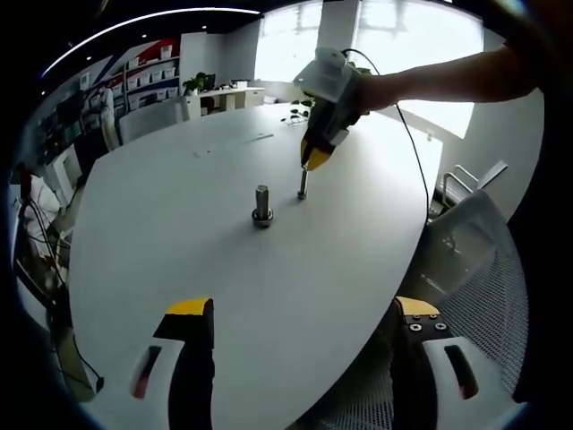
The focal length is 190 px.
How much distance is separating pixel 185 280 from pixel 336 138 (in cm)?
29.2

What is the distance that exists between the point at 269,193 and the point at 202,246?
17.1 centimetres

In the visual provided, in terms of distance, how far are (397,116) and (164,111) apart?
8.596 ft

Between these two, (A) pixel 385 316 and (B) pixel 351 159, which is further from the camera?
(B) pixel 351 159

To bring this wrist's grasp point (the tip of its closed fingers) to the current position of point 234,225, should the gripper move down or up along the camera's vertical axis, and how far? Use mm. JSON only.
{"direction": "up", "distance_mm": 49}

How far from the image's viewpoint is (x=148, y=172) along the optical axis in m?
0.41

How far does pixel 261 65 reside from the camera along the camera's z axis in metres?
2.99

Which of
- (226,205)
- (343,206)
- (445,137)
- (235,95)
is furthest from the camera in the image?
(235,95)

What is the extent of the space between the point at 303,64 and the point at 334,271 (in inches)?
142.12

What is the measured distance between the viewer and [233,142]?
1.868 ft

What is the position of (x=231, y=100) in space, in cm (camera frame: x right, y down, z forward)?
(-108.8, -199.3, 261.0)

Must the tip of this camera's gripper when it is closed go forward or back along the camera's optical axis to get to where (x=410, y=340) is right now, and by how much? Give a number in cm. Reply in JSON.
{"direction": "back", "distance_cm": 5.5}

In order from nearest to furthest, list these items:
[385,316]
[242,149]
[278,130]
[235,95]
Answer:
[385,316] → [242,149] → [278,130] → [235,95]

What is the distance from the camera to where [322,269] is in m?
0.25

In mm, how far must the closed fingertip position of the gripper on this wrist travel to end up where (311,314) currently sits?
102

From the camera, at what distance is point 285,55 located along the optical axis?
8.534 ft

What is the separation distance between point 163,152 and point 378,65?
281.6 centimetres

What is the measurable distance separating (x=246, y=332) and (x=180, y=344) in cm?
13.7

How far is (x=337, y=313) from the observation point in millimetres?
204

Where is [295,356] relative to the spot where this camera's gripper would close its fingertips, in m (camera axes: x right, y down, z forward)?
(-0.005, 0.086, 0.047)

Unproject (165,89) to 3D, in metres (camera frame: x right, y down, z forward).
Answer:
(-2.873, -2.855, 2.663)

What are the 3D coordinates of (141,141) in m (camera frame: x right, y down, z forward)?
(-0.738, -0.368, 0.620)

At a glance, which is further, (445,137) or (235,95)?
(235,95)

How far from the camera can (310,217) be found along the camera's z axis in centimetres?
32.8

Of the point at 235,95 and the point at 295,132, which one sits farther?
the point at 235,95

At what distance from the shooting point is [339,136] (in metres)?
0.26

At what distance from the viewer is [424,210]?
1.282ft
